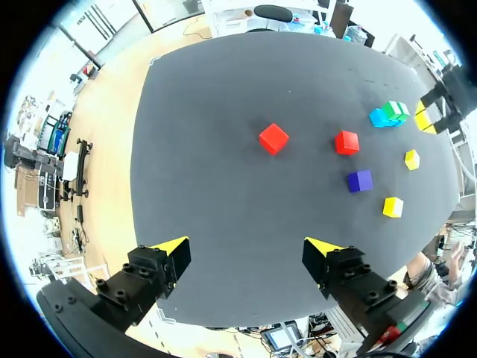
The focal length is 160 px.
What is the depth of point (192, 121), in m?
0.254
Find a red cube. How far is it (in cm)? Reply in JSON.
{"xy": [272, 138], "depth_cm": 20.9}
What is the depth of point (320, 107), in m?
0.242
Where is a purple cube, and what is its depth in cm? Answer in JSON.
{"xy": [360, 180], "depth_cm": 18.9}
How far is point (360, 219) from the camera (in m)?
0.208
